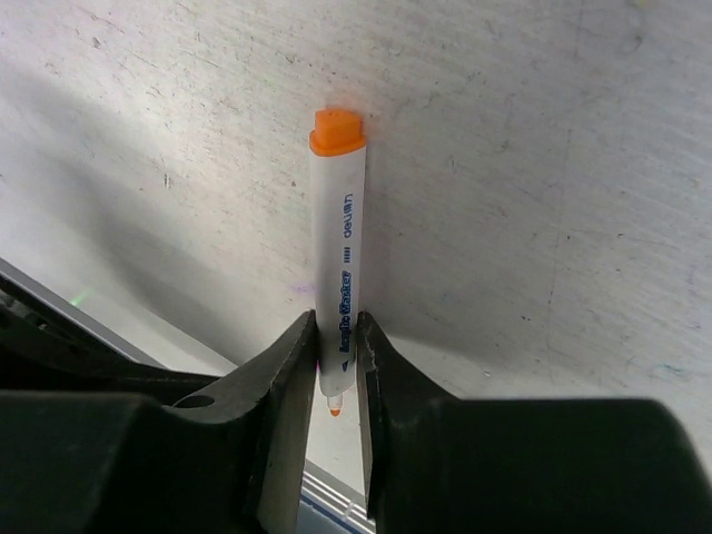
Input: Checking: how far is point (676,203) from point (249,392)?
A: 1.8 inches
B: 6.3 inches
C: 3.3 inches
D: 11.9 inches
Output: C
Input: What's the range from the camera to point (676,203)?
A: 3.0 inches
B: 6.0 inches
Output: A
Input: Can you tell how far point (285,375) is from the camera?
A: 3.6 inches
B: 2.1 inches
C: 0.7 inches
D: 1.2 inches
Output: A
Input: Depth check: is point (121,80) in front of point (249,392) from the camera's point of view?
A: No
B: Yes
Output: A
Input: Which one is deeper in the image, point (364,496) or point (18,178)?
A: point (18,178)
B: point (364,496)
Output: A
